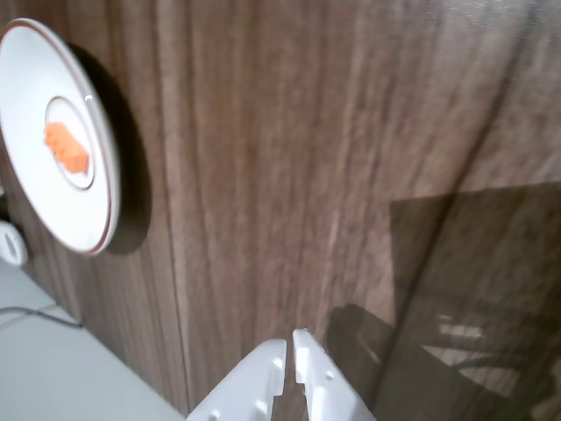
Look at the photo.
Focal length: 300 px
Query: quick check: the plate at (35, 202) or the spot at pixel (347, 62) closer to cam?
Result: the spot at pixel (347, 62)
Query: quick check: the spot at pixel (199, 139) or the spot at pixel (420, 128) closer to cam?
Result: the spot at pixel (420, 128)
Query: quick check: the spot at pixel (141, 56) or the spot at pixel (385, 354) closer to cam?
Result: the spot at pixel (385, 354)
